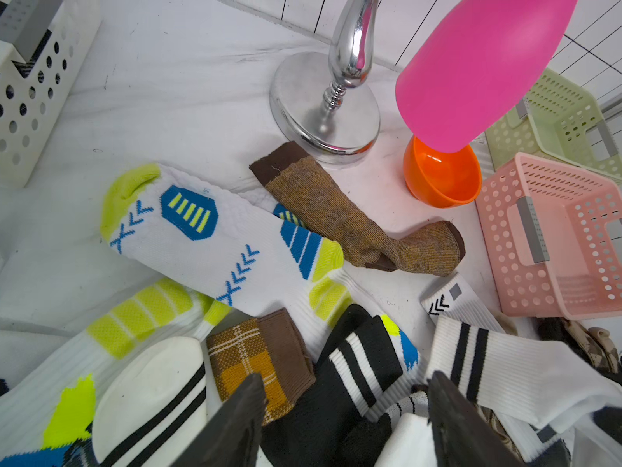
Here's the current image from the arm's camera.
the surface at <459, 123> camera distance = 183 mm
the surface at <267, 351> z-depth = 219 mm
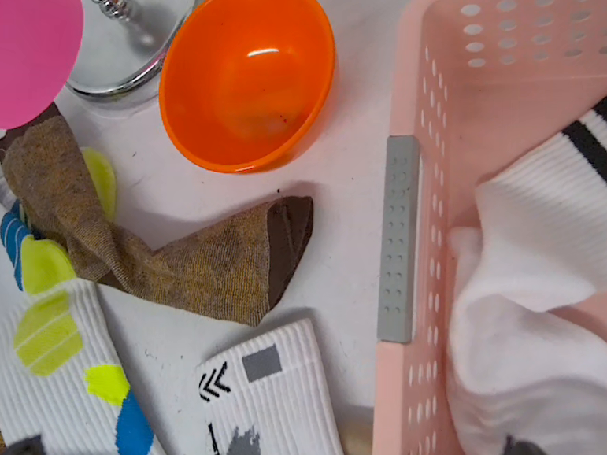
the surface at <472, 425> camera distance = 265 mm
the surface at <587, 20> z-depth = 238 mm
